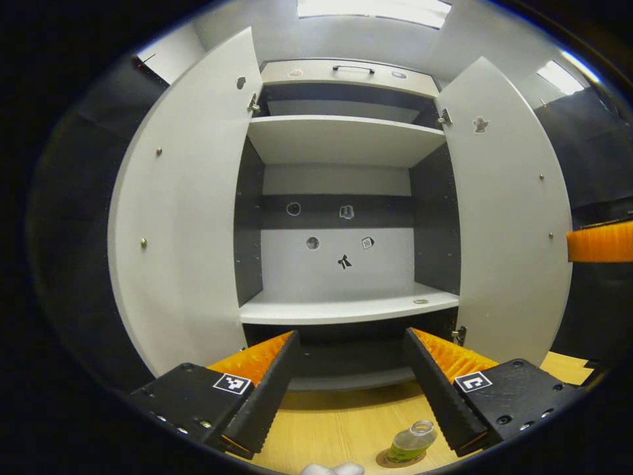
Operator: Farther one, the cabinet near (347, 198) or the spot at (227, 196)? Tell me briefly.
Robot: My answer is the cabinet near (347, 198).
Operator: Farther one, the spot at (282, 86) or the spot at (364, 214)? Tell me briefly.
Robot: My answer is the spot at (364, 214).
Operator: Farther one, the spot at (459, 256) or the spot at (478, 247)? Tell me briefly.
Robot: My answer is the spot at (459, 256).
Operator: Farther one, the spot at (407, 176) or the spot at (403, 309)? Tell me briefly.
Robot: My answer is the spot at (407, 176).
